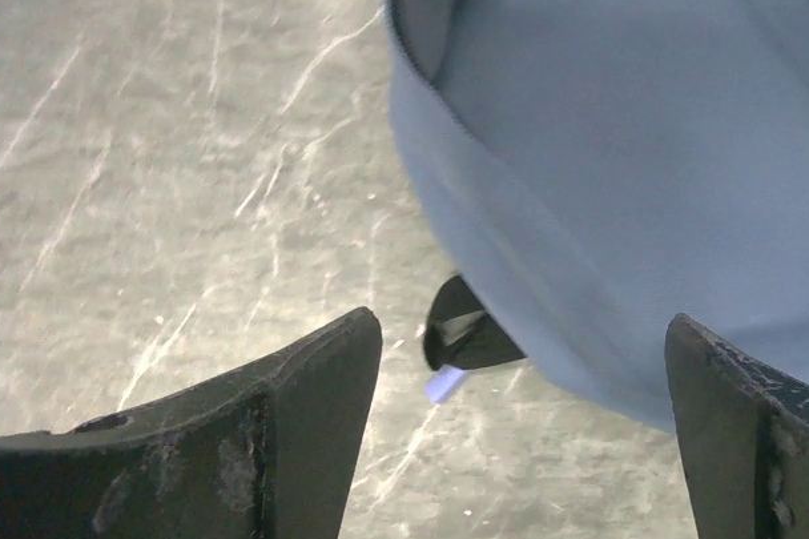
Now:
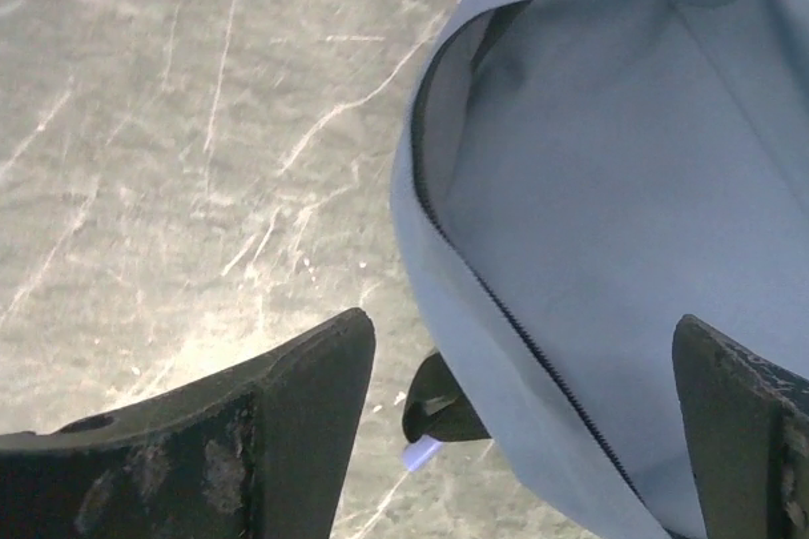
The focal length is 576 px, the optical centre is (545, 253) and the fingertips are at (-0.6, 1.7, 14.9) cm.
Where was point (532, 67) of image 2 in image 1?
out of view
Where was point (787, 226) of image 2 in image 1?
[803, 117]
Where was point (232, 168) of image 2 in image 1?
[237, 109]
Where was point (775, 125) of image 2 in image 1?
[777, 11]
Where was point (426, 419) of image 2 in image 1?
[447, 349]
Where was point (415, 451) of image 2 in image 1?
[440, 382]
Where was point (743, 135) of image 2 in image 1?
[744, 24]
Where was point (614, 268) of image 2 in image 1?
[636, 184]
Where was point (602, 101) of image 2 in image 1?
[594, 1]
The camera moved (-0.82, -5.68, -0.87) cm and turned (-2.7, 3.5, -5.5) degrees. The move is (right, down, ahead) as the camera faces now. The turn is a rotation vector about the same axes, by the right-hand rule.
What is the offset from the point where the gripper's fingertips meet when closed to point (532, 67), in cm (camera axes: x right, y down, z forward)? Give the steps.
Match in image 1: out of view, so can't triangulate
Estimated depth ≈ 26.0 cm
Right of the camera = (x − centre x) × depth ÷ focal length = (532 − 545) × 26.0 ÷ 576 = -0.6 cm
Down from the camera = (y − centre y) × depth ÷ focal length = (67 − 253) × 26.0 ÷ 576 = -8.4 cm
Offset = (right, down, depth) − fingertips = (-0.6, -8.4, 26.0) − (-0.6, 1.7, 14.9) = (0.0, -10.1, 11.1) cm
Between the fingers? no
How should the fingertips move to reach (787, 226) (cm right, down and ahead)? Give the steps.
Match in image 1: (803, 117)
Lens distortion: small
With the camera's turn undone = (803, 117) rotated by (2.7, -3.5, 5.5) degrees = (777, 115)
Shift in y = 115 − 226 = -111 px
Pixels from centre = 115 − 253 = -138 px
Depth = (focal length × move down − pixels from centre × move ahead) ÷ shift = (576 × (-5.68) − (-138) × (-0.87)) ÷ (-111) = (-3271.68 − 120.06) ÷ (-111) = -3391.74 ÷ (-111) = 30.6 cm
Right of the camera = (x − centre x) × depth ÷ focal length = (787 − 545) × 30.6 ÷ 576 = 12.9 cm
Down from the camera = (y − centre y) × depth ÷ focal length = (226 − 253) × 30.6 ÷ 576 = -1.4 cm
Offset = (right, down, depth) − fingertips = (12.9, -1.4, 30.6) − (-0.6, 1.7, 14.9) = (13.5, -3.1, 15.7) cm
Between the fingers? no
